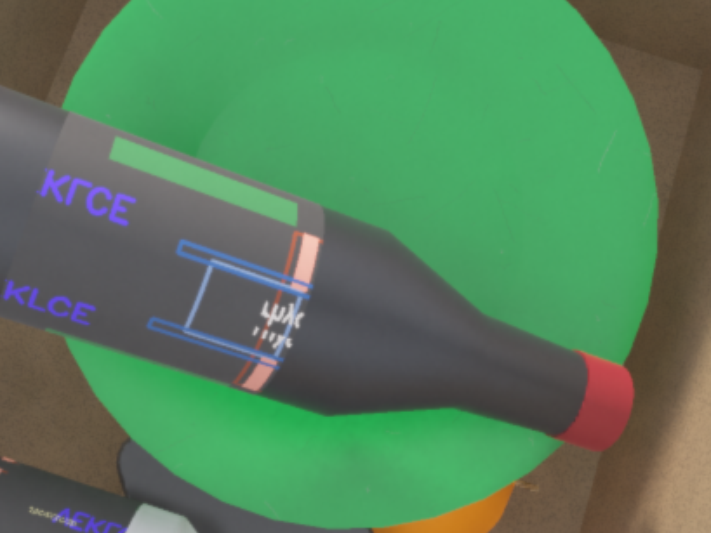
In this picture, how far from the camera is the spot at [211, 52]?
34.5 centimetres
Looking at this photo, would you say the spot at [670, 120] is nearer to the camera than the spot at [515, 297]? Answer yes or no.
no
How far away from the viewer does the plate at [397, 136] sit?
35.7 centimetres
What margin of depth does the spot at [480, 21] have over the spot at [353, 299]?
7.2 centimetres
Which is closer: the spot at [458, 209], the spot at [498, 349]?
the spot at [498, 349]
